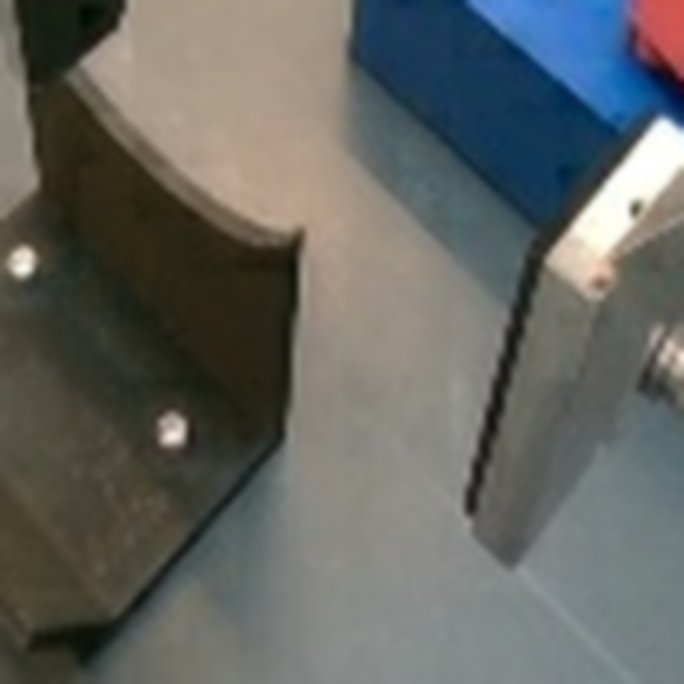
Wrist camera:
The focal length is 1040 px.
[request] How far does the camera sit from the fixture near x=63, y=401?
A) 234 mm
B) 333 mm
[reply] B
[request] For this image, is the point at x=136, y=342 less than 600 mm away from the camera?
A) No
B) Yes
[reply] B
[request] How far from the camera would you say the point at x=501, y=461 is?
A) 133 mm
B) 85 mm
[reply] A
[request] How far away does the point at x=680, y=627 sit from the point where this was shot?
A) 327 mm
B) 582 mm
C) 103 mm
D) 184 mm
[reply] A
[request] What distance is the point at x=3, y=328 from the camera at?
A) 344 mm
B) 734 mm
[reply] A
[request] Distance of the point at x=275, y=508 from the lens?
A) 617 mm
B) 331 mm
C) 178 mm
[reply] B
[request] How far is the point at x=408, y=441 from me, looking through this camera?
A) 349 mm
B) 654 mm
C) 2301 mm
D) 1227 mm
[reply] A
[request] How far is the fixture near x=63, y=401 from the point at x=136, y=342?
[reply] 30 mm
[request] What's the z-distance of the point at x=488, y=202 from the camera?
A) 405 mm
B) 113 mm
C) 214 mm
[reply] A
